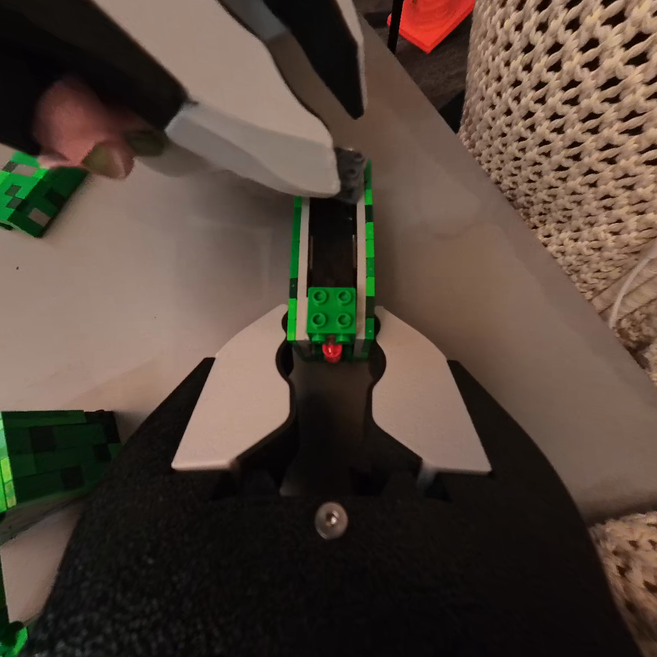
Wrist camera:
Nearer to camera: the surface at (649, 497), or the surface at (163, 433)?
the surface at (163, 433)
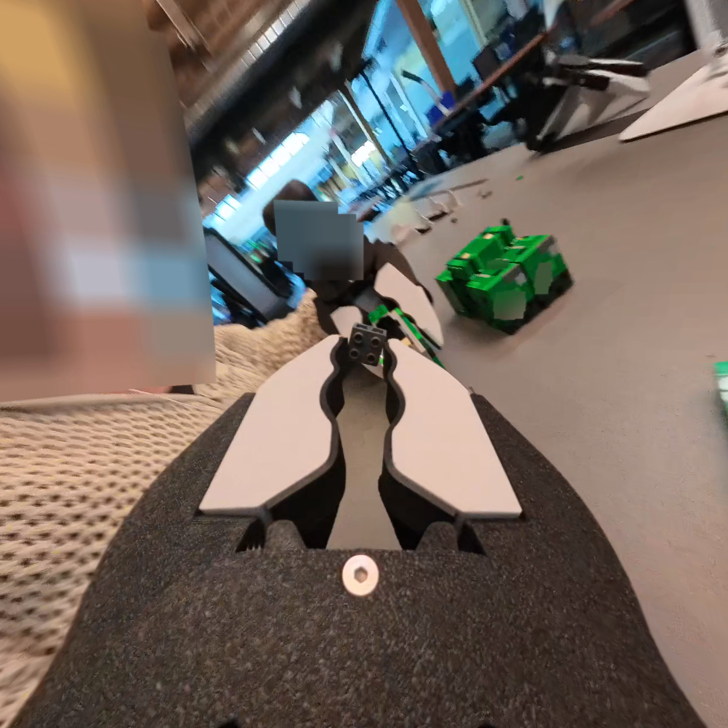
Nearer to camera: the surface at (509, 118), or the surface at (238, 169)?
the surface at (509, 118)
